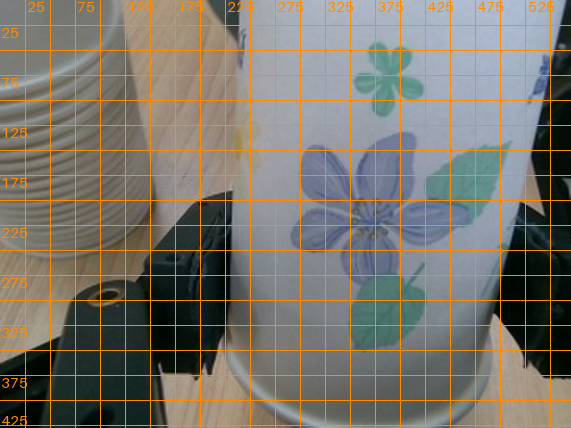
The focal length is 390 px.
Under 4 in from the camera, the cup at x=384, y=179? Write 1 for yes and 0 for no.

1

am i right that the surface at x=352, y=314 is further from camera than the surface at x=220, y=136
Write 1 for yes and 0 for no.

0

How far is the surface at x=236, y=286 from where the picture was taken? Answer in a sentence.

The distance from the camera to the surface at x=236, y=286 is 3.3 in.

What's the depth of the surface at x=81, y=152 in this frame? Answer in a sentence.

Relative to the camera, the surface at x=81, y=152 sits at a depth of 5.1 in.

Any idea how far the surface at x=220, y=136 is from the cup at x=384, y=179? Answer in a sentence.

The actual distance between the surface at x=220, y=136 and the cup at x=384, y=179 is close to 7.1 in.

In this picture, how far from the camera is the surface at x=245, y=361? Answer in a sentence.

The camera is separated from the surface at x=245, y=361 by 3.4 in.

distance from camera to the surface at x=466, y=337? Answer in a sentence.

Measured from the camera, the surface at x=466, y=337 is 2.9 in away.

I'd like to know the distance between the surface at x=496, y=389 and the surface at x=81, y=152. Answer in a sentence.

The vector from the surface at x=496, y=389 to the surface at x=81, y=152 has a length of 8.0 in.

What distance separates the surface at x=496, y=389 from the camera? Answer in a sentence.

Along the camera's viewing axis, the surface at x=496, y=389 is 6.9 in out.

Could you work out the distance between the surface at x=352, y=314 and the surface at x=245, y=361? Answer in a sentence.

Between the surface at x=352, y=314 and the surface at x=245, y=361, the distance is 1.2 in.

